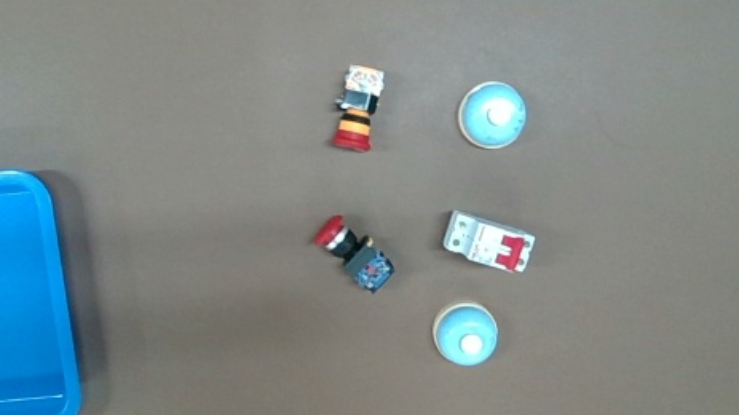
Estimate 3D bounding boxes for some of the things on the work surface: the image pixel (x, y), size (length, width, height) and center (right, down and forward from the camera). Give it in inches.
1. light blue round object: [492, 114], [2.3, 2.3, 1.6], [4.5, -3.4, 23.2] in
2. light blue round object: [465, 334], [2.3, 2.1, 1.5], [3.7, 4.9, 24.3] in

